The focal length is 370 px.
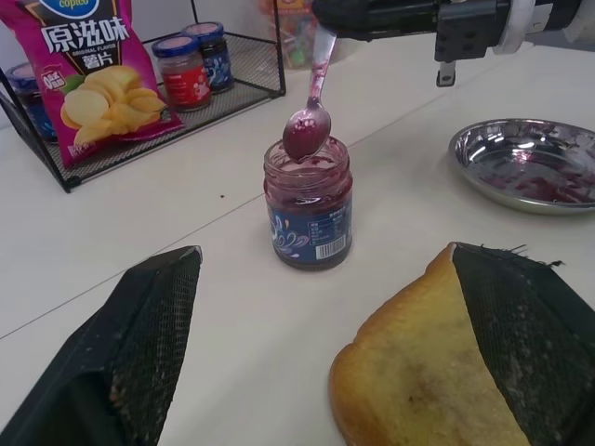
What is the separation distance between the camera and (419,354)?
186 millimetres

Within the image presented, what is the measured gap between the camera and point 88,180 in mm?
388

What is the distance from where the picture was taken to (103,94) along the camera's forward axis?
37.2cm

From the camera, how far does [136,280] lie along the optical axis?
2.89 inches

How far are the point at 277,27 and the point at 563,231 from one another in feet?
1.530

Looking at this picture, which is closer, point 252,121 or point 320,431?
point 320,431

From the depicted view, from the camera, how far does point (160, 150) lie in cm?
42.4

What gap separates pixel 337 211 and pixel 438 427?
0.423 ft

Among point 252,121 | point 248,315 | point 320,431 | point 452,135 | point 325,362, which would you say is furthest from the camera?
point 252,121

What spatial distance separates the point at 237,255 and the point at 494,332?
222 millimetres

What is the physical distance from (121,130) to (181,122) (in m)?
0.080

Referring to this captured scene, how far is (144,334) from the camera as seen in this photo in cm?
6.6

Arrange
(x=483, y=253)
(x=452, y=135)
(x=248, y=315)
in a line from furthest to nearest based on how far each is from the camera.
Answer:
(x=452, y=135)
(x=248, y=315)
(x=483, y=253)

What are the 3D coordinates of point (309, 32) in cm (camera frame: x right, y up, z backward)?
(1.7, 29.4, -56.1)

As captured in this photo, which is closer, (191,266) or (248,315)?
(191,266)

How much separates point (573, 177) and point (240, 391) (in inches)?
12.40

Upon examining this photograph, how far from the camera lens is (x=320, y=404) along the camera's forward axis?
194 mm

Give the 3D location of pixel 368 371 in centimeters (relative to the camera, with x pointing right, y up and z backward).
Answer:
(3.5, -7.3, -18.2)

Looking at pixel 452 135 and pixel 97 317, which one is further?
pixel 452 135

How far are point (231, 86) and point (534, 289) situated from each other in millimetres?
550

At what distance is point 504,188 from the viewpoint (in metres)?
0.307

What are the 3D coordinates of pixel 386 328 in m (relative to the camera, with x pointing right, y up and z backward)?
(0.048, -0.056, -0.200)

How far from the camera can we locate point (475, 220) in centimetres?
29.0
